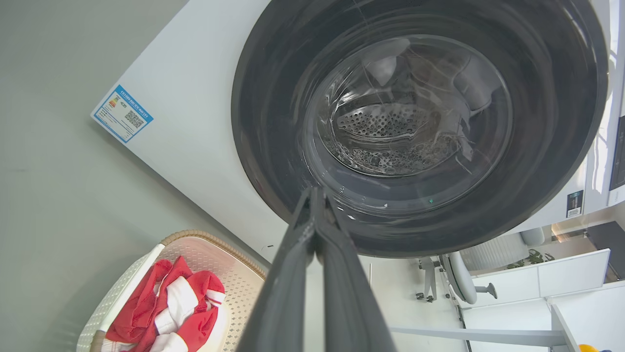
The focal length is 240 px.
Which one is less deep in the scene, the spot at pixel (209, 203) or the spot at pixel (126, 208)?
the spot at pixel (126, 208)
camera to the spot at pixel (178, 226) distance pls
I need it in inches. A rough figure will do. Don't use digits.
twenty inches
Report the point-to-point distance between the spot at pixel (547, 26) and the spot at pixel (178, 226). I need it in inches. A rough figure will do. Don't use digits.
twenty-five inches
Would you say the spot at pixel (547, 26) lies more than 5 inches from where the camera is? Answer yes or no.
yes
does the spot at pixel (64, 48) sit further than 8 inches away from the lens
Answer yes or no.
yes
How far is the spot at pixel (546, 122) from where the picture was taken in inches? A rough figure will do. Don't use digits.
twelve inches
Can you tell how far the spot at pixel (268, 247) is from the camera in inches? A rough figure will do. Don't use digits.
twenty-five inches
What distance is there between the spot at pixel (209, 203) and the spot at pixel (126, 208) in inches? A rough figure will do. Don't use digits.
six inches
